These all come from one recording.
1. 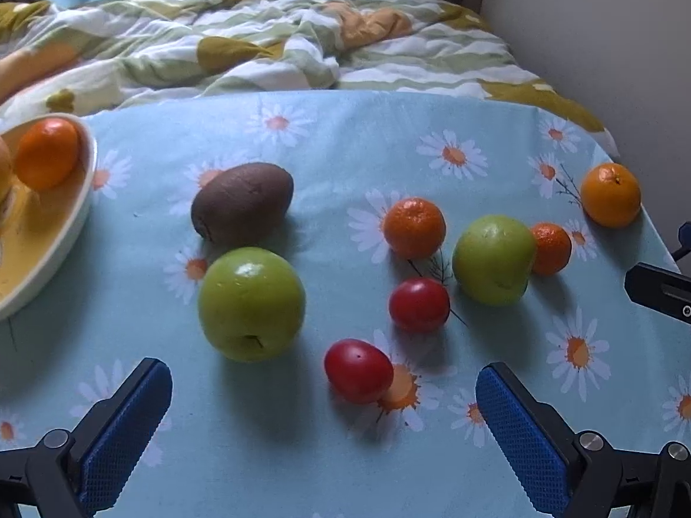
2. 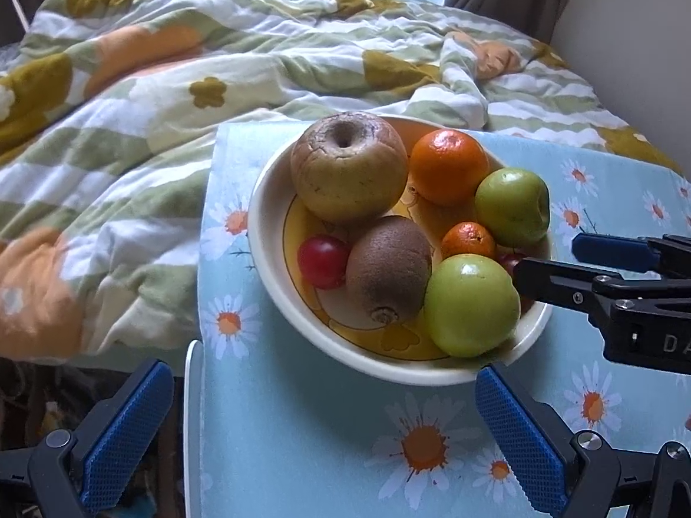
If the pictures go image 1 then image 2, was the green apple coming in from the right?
no

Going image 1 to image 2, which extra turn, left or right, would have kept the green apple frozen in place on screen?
right

